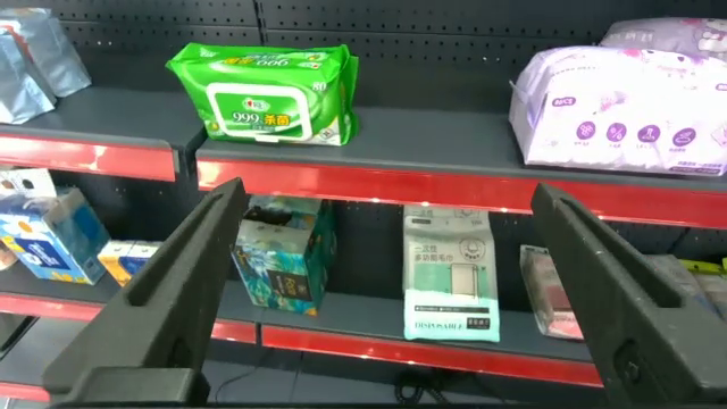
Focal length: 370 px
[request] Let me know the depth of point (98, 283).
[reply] 765 mm
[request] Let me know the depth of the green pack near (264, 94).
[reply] 398 mm
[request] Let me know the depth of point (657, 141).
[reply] 380 mm
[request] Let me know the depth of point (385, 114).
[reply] 514 mm
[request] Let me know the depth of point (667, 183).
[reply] 390 mm
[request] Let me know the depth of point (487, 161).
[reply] 423 mm
